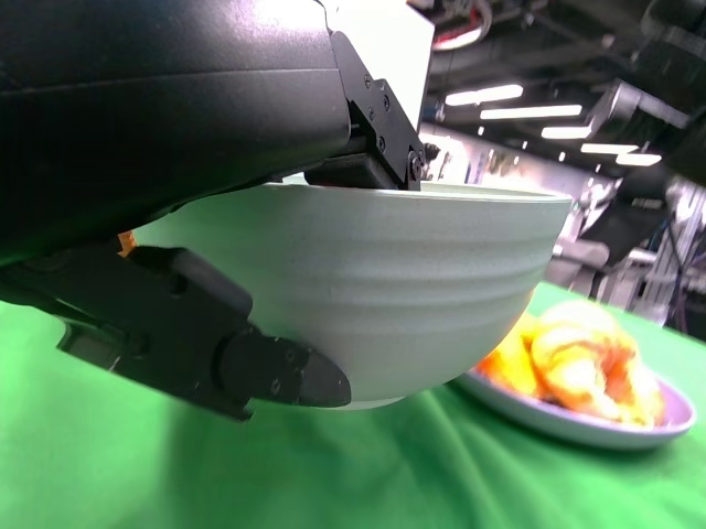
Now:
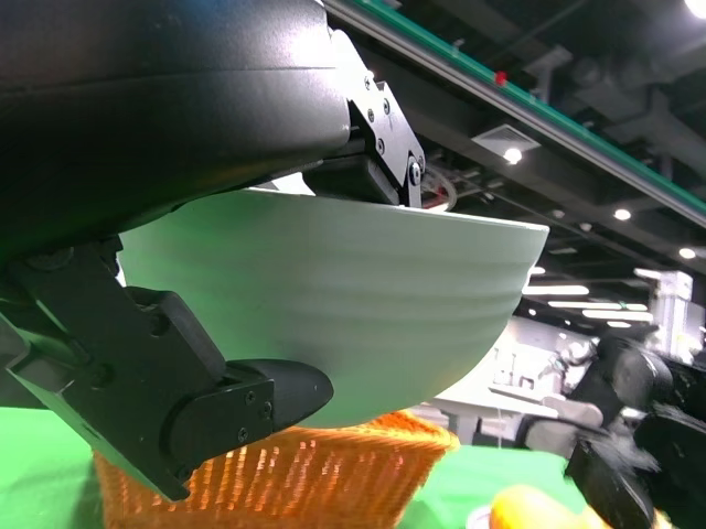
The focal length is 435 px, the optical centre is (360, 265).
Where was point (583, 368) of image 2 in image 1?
[601, 210]
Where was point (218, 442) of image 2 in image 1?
on the gripper
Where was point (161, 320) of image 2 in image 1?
on the gripper
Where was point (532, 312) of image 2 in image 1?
[560, 155]
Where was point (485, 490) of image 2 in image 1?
hidden
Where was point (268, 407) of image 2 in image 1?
on the gripper
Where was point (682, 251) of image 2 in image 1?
out of view
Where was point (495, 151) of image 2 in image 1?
out of view
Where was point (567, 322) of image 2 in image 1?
[596, 166]
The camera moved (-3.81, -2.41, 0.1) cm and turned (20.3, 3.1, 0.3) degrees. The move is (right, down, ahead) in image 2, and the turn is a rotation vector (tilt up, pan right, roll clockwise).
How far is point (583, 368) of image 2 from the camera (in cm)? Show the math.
Match in image 1: (601, 210)
Lens distortion: small
Corrected for the turn = (601, 210) rotated by (-20.3, -3.1, -0.3) degrees = (575, 364)
Shift in x = 575 - 583 = -8 px, too small to triangulate
Estimated depth ~ 214.2 cm
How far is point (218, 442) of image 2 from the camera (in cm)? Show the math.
Match in image 1: it moves with the camera, so can't triangulate
Estimated depth ~ 8.4 cm
